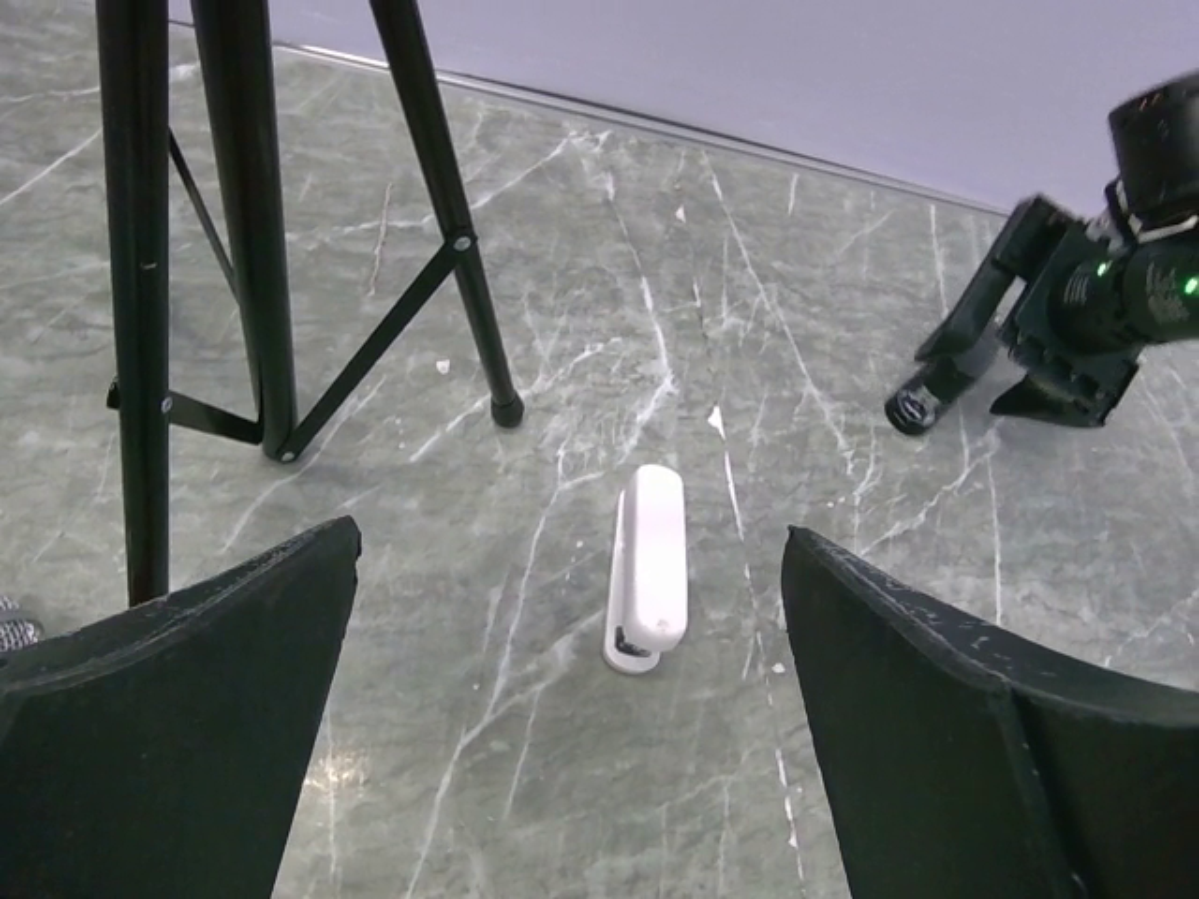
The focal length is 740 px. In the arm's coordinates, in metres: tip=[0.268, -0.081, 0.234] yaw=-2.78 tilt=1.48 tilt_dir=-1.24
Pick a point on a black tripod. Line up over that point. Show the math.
Black tripod: at (231, 29)
Spot straight below the gripper: (431, 761)
Offset right in the image ≈ -0.098 m
Offset up in the image ≈ 0.127 m
Image right, in the arm's axes = (cos(yaw), sin(yaw)) = (cos(-2.78), sin(-2.78)) = (-0.935, -0.354)
Image up, in the arm's axes = (-sin(yaw), cos(yaw)) = (0.354, -0.935)
Move = offset right · image right + offset up · image up = -0.098 · (-0.935, -0.354) + 0.127 · (0.354, -0.935) = (0.137, -0.084) m
Target = tip + move = (0.268, -0.081) + (0.137, -0.084) = (0.405, -0.165) m
Distance to move = √(0.137² + (-0.084)²) = 0.161 m
Lined up before moving (within 0.02 m)? 0.161 ≥ 0.02, so no
